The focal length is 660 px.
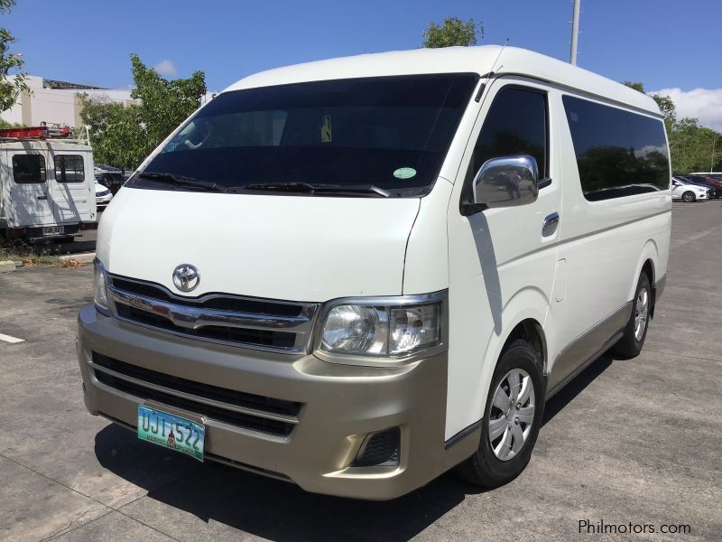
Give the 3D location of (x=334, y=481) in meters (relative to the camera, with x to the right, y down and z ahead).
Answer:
(-0.11, 0.84, 2.61)

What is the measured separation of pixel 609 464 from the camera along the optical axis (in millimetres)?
3867

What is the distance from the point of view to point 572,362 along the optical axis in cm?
425

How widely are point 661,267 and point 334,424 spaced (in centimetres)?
503

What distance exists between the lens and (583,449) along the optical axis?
160 inches

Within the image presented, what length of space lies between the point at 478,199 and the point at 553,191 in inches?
39.0

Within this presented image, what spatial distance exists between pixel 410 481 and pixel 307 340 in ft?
2.36

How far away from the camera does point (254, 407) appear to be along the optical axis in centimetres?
270

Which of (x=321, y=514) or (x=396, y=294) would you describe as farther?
(x=321, y=514)

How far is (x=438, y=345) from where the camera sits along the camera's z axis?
267cm

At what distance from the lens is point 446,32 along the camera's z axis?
1942 centimetres

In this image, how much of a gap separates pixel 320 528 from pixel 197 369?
3.39 ft

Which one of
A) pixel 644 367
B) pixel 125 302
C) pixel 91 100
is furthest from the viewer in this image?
pixel 91 100

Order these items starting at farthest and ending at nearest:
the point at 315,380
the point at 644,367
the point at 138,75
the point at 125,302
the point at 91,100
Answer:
the point at 91,100
the point at 138,75
the point at 644,367
the point at 125,302
the point at 315,380

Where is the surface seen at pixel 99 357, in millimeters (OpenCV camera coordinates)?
(-1298, 428, 3256)

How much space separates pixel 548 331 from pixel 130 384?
2.26 metres

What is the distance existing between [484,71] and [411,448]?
183 cm

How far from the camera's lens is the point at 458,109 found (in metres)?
3.09

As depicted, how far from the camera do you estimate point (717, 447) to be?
4141mm

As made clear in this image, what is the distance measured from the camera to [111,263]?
3.21 meters

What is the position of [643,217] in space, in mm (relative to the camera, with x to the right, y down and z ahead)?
(2368, -451, 5504)

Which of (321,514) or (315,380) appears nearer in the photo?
(315,380)

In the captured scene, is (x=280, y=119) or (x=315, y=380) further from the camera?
(x=280, y=119)
